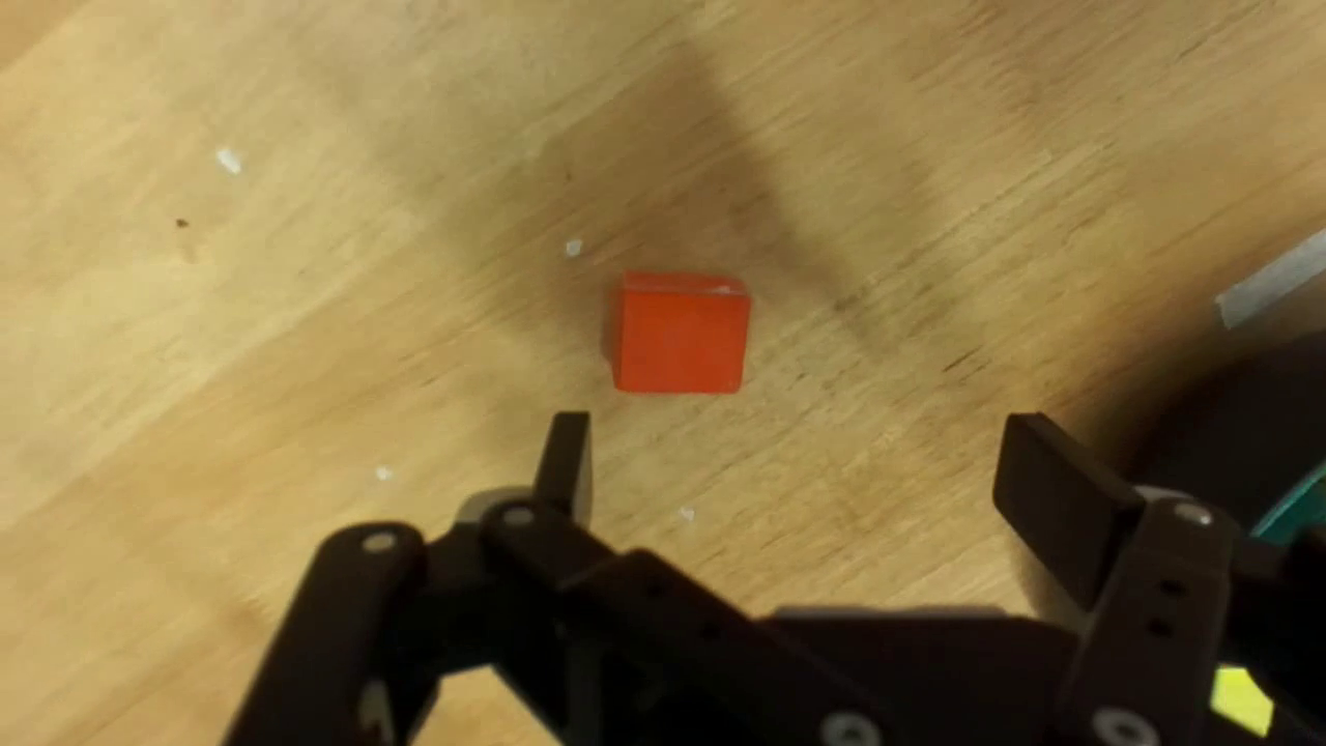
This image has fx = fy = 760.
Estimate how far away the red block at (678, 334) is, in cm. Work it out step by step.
True size ≈ 3.1 cm
Edge pixels: (677, 393), (681, 273)
Apparent size = √((681 - 677)² + (393 - 273)²) = 120 px
Depth = focal length × true size / apparent size = 760 × 3.1 / 120 = 19.6 cm
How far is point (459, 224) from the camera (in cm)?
18.9
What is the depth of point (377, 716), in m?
0.082
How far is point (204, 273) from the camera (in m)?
0.186
